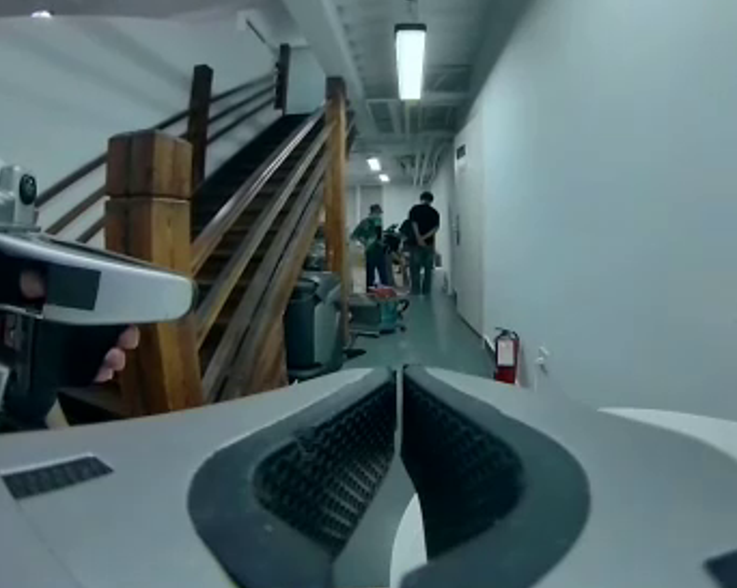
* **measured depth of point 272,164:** 1.46 m
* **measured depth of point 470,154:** 2.93 m
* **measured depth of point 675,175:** 0.54 m
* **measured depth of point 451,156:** 3.99 m
